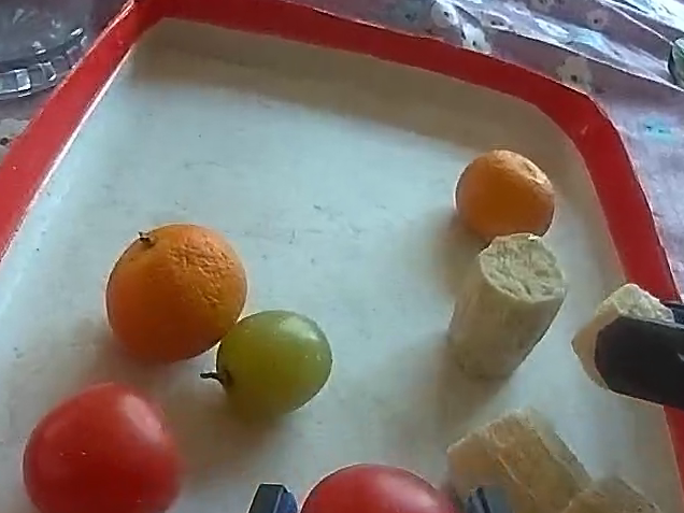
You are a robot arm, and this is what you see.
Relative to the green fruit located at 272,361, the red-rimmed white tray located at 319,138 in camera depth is farther.
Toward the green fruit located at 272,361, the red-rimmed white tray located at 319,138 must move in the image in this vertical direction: down.
